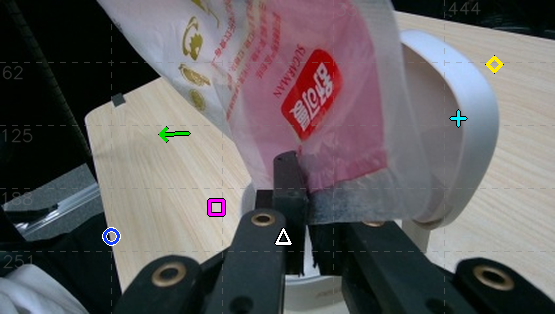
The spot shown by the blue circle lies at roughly three hundred seven millimetres from the camera.
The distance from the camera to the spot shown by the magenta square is three hundred five millimetres.
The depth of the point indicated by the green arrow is four hundred twenty-four millimetres.
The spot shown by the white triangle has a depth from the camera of sixty-six millimetres.
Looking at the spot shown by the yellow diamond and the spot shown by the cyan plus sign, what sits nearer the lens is the spot shown by the cyan plus sign.
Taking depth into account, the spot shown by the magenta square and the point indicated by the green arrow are one hundred eighty-four millimetres apart.
